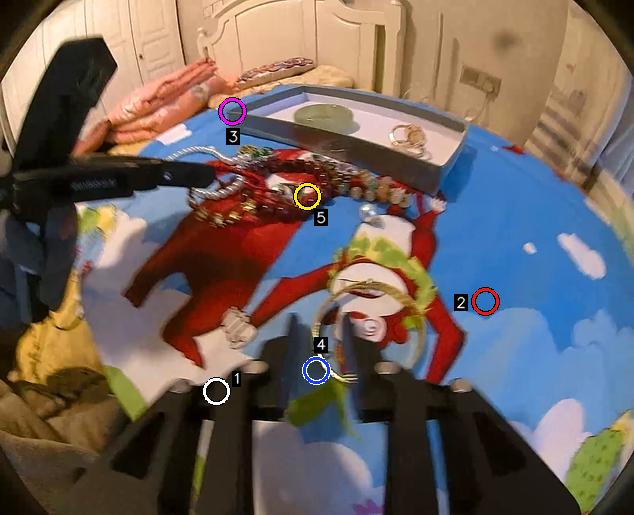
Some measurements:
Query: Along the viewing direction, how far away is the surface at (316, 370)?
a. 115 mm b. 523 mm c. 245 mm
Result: a. 115 mm
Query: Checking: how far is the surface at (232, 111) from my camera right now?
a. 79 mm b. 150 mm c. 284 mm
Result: c. 284 mm
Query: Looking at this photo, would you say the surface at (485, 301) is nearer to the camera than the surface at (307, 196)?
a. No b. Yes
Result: b. Yes
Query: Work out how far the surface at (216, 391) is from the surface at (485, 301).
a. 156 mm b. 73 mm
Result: a. 156 mm
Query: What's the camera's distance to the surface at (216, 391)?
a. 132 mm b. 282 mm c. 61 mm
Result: c. 61 mm
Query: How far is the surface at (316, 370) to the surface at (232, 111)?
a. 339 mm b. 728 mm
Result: a. 339 mm
